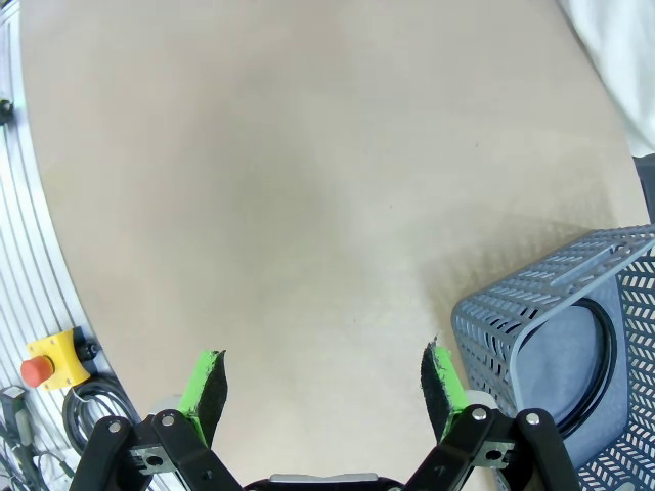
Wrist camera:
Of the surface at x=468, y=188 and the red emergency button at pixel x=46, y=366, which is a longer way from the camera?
The red emergency button at pixel x=46, y=366.

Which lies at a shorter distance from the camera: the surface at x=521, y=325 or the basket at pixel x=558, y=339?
The surface at x=521, y=325.

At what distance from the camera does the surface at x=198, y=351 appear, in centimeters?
Approximately 30.3 centimeters.

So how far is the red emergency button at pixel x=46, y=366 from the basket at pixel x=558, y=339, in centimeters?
Approximately 60.5 centimeters.

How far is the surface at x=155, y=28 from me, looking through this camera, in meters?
Approximately 0.284 meters.

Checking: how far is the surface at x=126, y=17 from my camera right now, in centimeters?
Approximately 28.1 centimeters.

